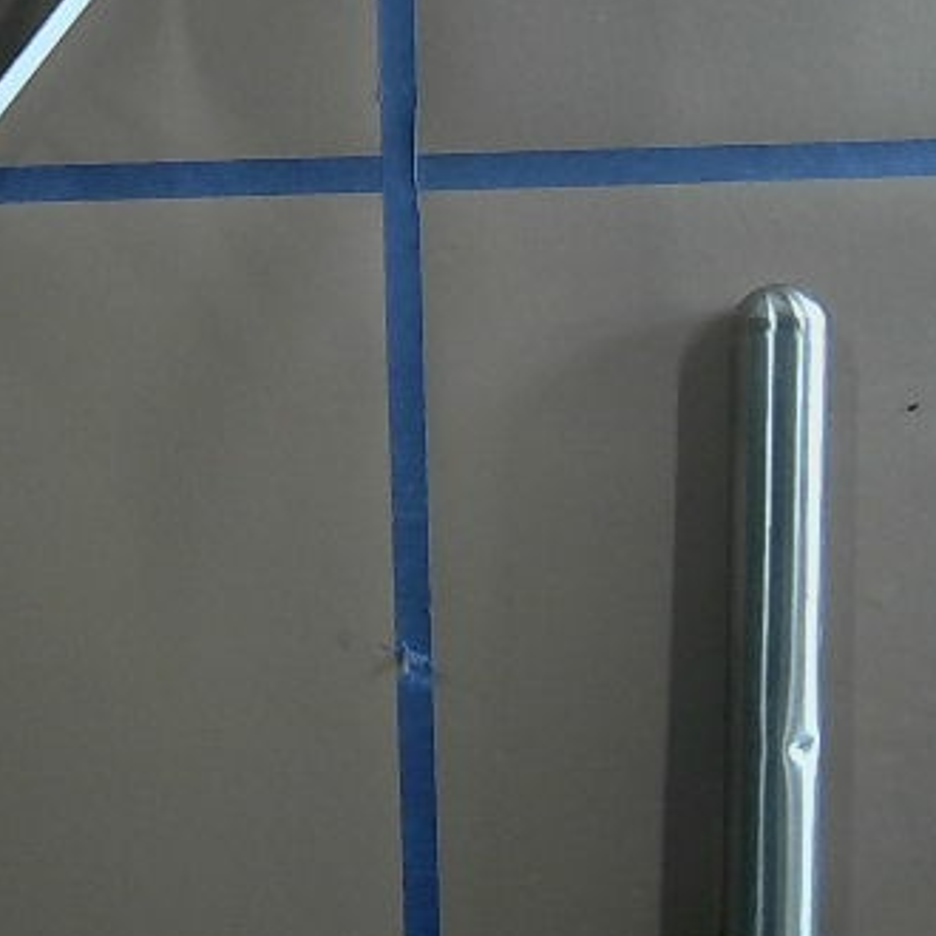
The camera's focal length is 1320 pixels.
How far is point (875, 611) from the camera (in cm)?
35.7
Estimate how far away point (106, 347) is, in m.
0.35
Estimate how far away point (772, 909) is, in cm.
34.5
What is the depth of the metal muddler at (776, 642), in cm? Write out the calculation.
Real size ≈ 2.3 cm
Endpoints: (729, 642), (817, 643)
Size in the image = √((817 − 729)² + (643 − 642)²) = 88 px
Depth = focal length × real size / size in the image = 1320 × 2.3 / 88 = 34.5 cm
